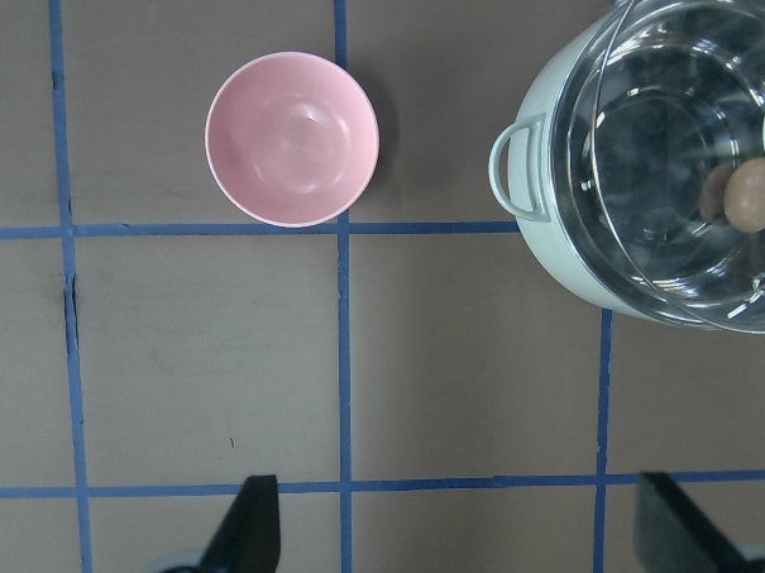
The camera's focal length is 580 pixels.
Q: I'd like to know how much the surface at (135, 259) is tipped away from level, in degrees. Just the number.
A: 0
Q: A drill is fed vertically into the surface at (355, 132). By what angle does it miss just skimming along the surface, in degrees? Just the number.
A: 34
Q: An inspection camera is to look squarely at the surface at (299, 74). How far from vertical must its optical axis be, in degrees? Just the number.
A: 58
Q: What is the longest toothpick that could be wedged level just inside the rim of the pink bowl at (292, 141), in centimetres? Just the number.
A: 12
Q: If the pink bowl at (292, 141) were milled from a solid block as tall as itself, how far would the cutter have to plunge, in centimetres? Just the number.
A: 4
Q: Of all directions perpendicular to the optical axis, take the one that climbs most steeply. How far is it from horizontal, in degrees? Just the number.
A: 7
